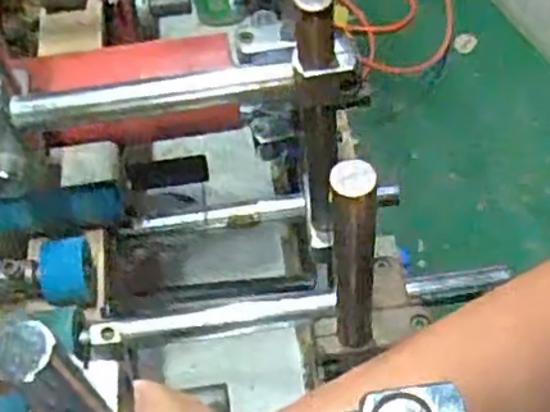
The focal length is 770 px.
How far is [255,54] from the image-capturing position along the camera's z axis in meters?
0.668

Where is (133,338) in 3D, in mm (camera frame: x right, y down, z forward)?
(-100, 97, 565)

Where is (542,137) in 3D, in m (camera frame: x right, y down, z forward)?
(0.678, -0.173, 1.895)

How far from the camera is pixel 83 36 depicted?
33.03 inches

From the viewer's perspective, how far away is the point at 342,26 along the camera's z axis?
2060mm

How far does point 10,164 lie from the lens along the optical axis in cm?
52.0

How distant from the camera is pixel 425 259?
5.684ft

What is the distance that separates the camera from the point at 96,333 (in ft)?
1.844

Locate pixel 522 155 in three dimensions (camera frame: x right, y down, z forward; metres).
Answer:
(0.631, -0.129, 1.911)

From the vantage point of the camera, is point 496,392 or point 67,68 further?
point 67,68

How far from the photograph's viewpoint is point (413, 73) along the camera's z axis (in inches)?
71.90

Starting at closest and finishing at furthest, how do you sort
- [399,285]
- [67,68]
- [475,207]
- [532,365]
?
[532,365] → [399,285] → [67,68] → [475,207]

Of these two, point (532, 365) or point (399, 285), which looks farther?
point (399, 285)

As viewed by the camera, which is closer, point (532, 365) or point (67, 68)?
point (532, 365)

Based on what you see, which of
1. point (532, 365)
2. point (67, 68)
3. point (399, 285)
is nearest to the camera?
point (532, 365)

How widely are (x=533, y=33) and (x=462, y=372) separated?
1630 millimetres

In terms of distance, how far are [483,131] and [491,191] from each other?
0.152 meters

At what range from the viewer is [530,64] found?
6.177ft

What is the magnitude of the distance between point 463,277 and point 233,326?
17.6 centimetres

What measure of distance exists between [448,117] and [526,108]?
0.198m

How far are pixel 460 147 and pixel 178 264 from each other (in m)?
1.174

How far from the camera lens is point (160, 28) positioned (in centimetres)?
102.2

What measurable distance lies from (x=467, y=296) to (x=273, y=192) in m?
0.459
